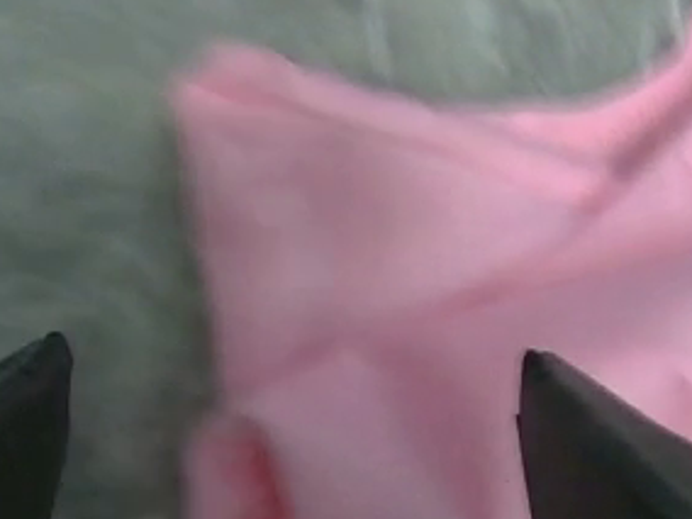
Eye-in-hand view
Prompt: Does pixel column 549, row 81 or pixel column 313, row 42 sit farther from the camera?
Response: pixel column 549, row 81

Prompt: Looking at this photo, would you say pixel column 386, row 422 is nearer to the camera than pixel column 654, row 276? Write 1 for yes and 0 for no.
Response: 1

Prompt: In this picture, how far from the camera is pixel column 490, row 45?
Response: 22.9 cm

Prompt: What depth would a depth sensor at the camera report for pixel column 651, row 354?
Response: 17.9 cm

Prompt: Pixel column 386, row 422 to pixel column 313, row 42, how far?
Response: 8.4 cm

